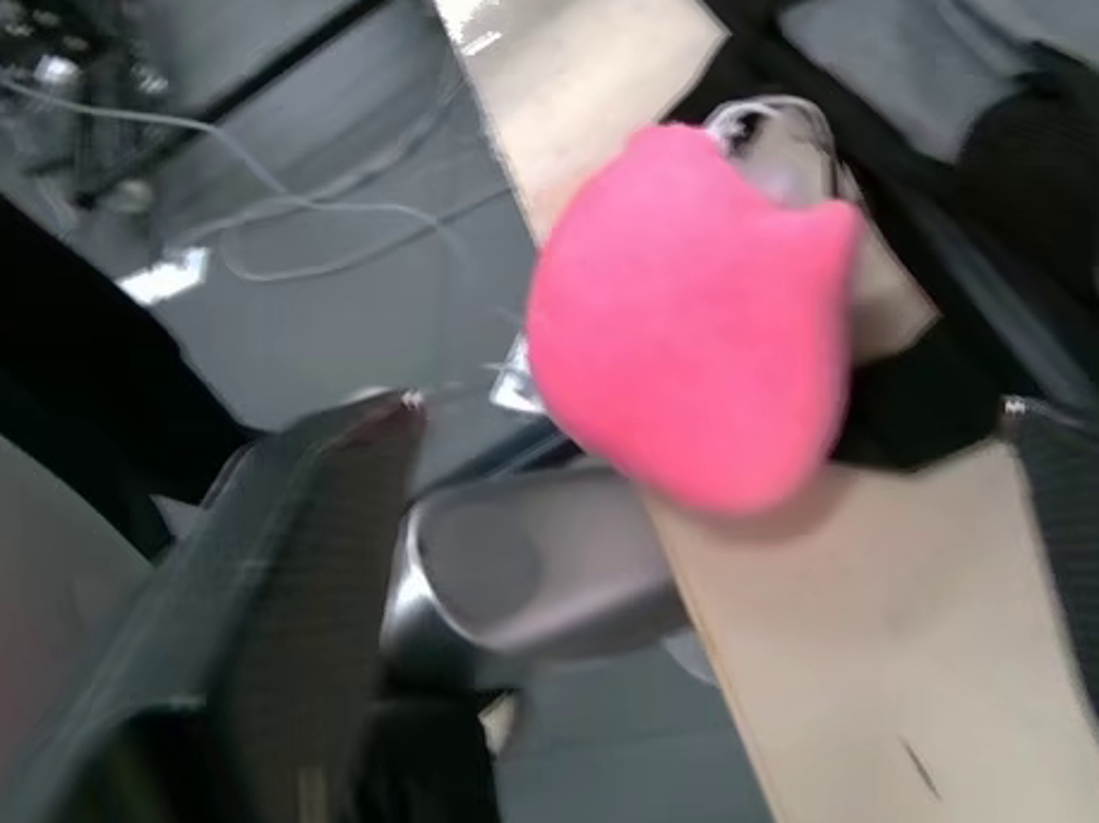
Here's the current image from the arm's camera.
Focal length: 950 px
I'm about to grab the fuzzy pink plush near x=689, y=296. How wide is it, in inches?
About 3.2 in
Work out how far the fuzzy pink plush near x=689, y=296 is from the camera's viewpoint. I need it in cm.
About 21.6 cm
